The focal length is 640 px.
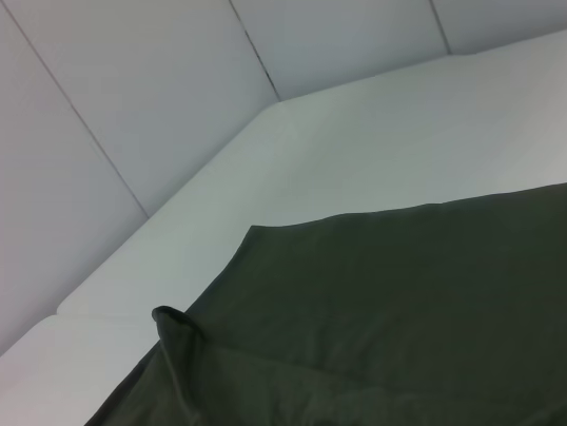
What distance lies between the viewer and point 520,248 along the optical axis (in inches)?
20.48

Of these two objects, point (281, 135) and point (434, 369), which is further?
point (281, 135)

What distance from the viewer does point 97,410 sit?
24.91 inches

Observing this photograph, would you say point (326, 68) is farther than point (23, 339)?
Yes

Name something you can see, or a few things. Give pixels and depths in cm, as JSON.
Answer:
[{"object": "shirt", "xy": [411, 313], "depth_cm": 51.4}]

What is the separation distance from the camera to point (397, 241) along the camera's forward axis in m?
0.62

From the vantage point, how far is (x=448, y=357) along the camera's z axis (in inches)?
17.78

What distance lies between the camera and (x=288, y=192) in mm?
855

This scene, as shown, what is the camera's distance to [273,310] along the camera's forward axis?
0.62 m

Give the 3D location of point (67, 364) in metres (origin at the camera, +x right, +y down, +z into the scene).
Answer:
(-0.253, 0.178, 0.751)

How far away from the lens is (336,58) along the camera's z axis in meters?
1.11

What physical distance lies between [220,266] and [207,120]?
461 mm

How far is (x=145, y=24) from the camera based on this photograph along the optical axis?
3.488 feet

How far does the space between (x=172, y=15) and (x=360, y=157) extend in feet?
1.54

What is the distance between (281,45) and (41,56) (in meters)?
0.42

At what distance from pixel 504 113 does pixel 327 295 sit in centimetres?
32.0

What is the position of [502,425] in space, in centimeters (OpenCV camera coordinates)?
(13.1, 12.7, 38.3)

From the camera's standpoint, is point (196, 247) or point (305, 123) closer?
point (196, 247)
